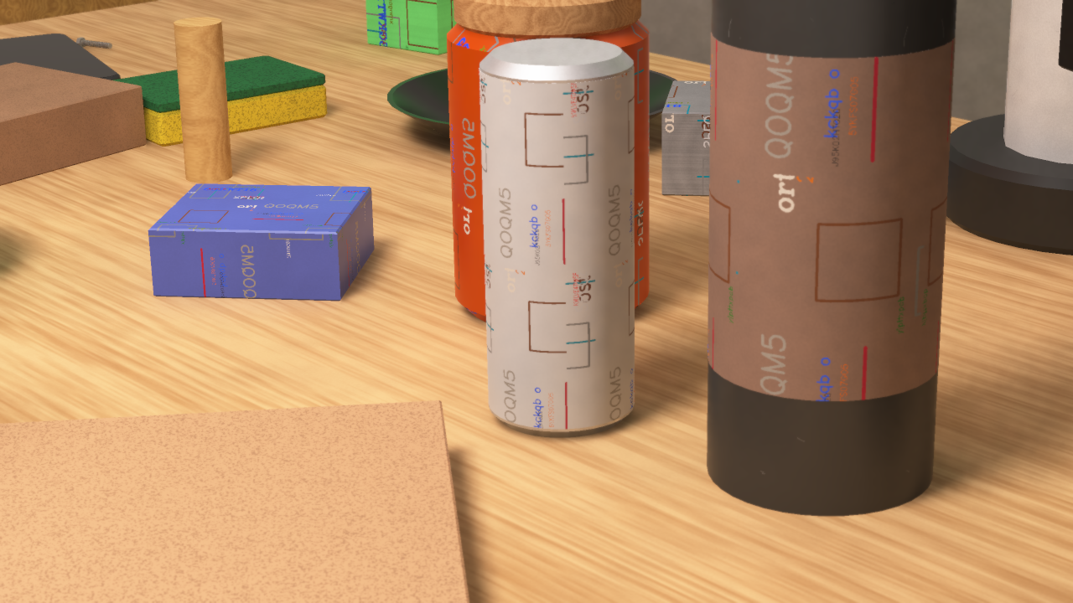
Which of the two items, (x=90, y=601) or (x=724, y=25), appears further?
(x=724, y=25)

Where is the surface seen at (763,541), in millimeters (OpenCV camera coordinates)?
(71, 75, 634)

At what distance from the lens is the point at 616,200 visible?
691 millimetres

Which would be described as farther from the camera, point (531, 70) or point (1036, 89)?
point (1036, 89)

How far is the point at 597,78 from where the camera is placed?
2.204 ft

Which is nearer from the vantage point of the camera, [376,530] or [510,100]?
[376,530]

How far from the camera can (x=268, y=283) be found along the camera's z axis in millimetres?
860

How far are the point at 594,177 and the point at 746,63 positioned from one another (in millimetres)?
86

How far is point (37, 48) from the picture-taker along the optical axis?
4.331ft

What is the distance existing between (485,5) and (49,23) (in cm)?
74.3

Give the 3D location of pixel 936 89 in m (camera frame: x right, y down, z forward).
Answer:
(0.122, -0.065, 0.617)

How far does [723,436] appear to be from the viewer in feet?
2.178

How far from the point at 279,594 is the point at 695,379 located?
24.9 cm

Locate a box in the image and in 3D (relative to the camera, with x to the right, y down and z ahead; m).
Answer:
(262, 242), at (-0.116, -0.025, 0.854)

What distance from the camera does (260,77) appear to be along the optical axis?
1.152 metres

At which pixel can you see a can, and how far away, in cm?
[558, 234], 68.6 cm

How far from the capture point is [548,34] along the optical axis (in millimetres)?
775

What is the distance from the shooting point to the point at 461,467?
2.271 ft

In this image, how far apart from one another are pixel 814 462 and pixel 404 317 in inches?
9.62
